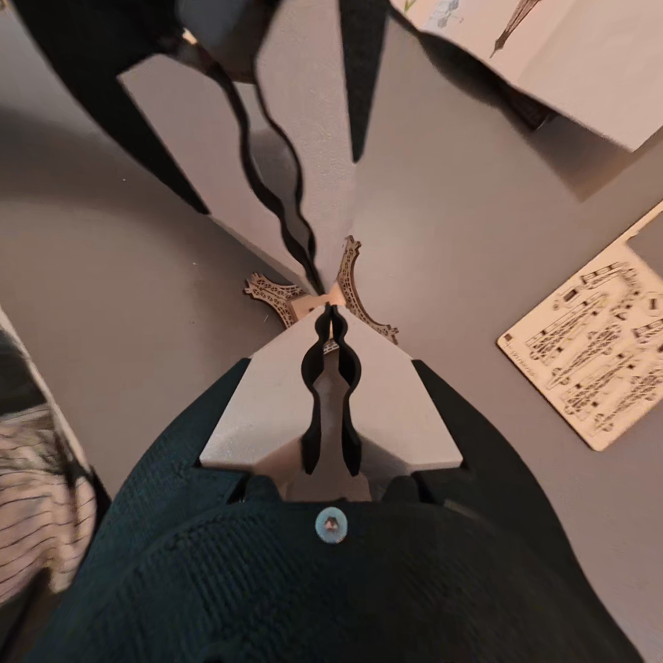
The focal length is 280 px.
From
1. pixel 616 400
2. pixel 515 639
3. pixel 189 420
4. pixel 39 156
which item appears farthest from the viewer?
pixel 39 156

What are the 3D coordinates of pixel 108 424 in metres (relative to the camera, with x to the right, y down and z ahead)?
(-0.153, 0.064, 0.191)

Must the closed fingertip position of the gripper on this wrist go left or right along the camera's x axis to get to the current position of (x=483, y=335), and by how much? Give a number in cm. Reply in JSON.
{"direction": "right", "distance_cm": 10.2}

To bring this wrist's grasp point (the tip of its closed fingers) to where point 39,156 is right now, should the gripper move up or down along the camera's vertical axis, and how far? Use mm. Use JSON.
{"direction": "up", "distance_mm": 118}

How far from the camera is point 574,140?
0.197m

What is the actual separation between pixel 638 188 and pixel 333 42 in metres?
0.241

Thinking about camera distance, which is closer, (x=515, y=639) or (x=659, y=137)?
(x=515, y=639)

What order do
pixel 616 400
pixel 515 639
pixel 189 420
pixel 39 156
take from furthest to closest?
pixel 39 156 > pixel 616 400 > pixel 189 420 > pixel 515 639

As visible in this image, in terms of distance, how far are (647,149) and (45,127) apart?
1.448 ft

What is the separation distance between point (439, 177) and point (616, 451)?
0.697 feet

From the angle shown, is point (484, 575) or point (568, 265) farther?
point (568, 265)

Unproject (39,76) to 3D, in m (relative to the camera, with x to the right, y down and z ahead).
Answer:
(-0.229, -0.200, 0.218)

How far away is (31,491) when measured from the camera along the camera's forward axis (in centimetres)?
20.5

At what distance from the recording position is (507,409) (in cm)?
18.1

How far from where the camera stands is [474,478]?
0.061 m

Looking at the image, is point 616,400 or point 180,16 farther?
point 616,400

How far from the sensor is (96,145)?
0.693ft

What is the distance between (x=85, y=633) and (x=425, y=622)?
48 millimetres

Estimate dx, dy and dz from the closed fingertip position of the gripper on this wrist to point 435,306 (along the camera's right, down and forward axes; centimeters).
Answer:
(7.1, -0.3, 3.7)

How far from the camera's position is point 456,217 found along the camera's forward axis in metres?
0.195

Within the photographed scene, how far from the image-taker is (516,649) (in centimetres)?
3.7

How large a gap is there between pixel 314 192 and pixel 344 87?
0.031m

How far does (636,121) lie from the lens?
0.515ft

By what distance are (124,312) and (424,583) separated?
23.0 cm

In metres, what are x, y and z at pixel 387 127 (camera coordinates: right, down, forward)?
(0.041, -0.149, 0.204)

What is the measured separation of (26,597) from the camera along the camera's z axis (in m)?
0.206

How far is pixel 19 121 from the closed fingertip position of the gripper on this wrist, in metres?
0.290
